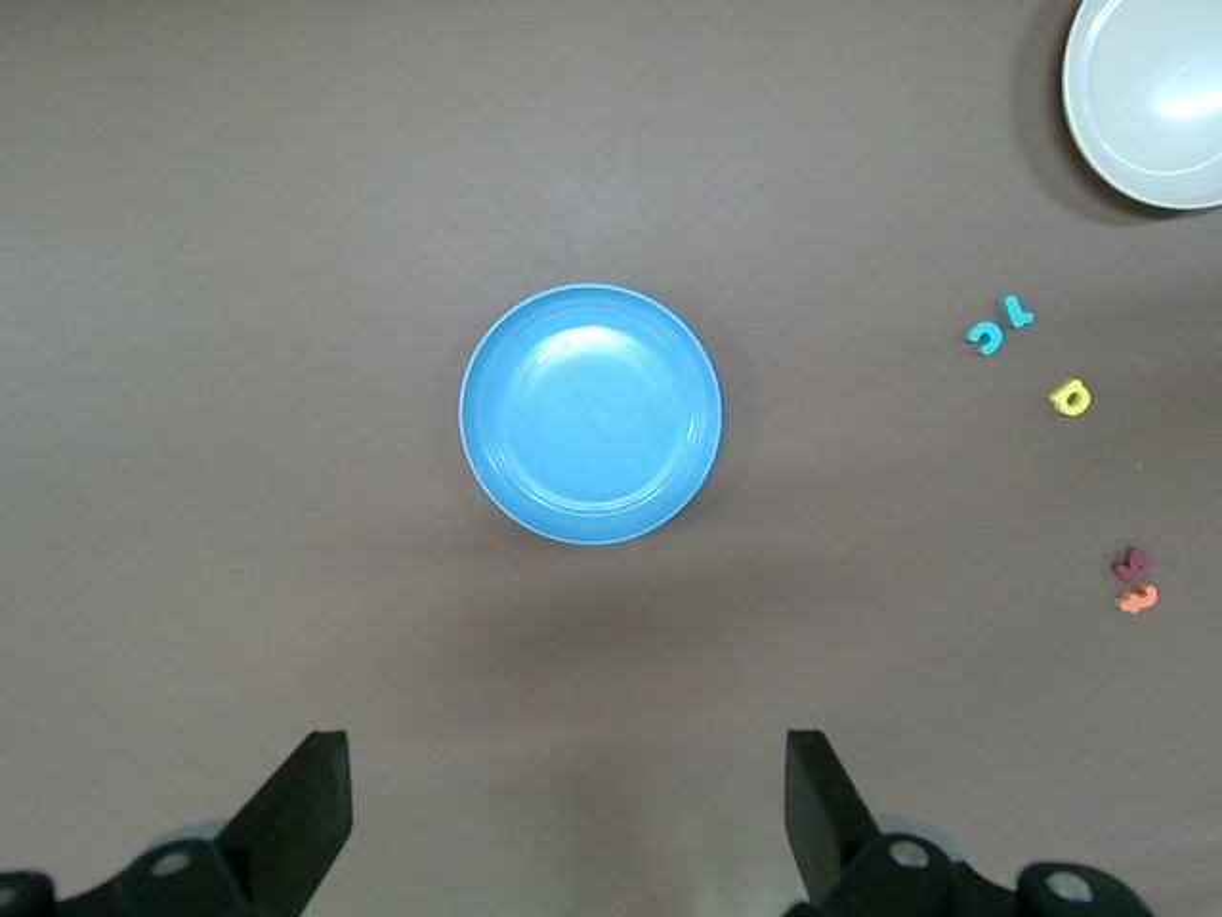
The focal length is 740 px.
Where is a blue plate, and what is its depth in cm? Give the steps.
Location: (592, 411)
Edges: (459, 415), (722, 415)
Apparent size = 722 - 459 = 263 px
Real size ~ 19.8 cm
Depth = focal length * real size / apparent size = 740 * 19.8 / 263 = 55.7 cm
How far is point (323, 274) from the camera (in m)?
0.560
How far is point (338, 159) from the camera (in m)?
0.546
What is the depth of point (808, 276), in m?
0.564
